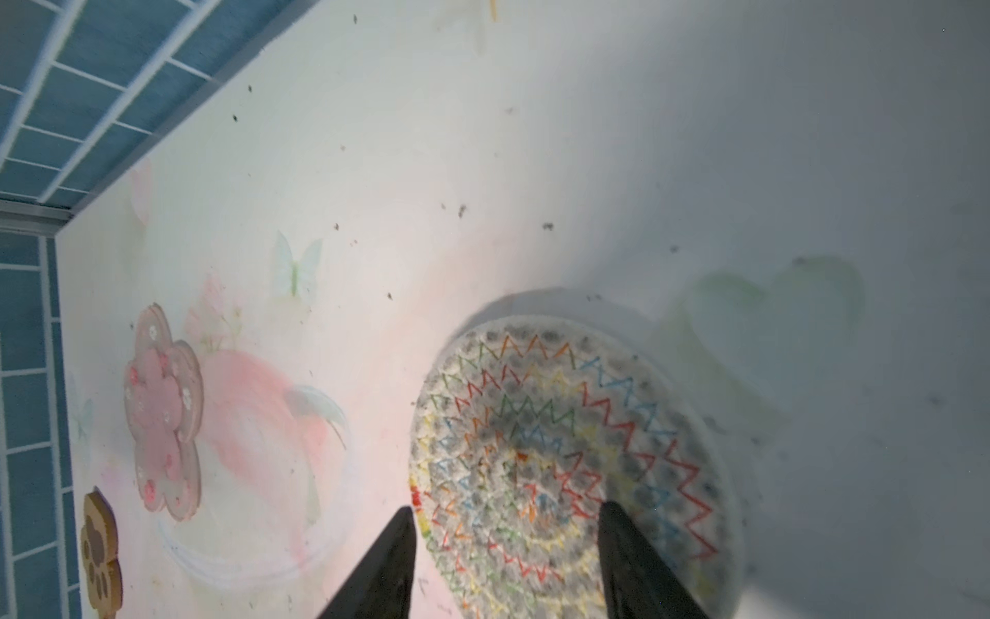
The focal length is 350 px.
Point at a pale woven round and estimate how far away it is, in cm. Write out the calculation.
Position in the image: (551, 424)
Opposite edges: (410, 467), (723, 467)
Span in pixels = 723 - 410 = 313 px
Actual span ≈ 9.7 cm
Depth = focal length · actual span / span in pixels = 350 · 9.7 / 313 = 10.8 cm
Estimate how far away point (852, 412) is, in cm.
7.6
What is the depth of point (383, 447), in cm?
15.0
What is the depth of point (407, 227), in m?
0.14
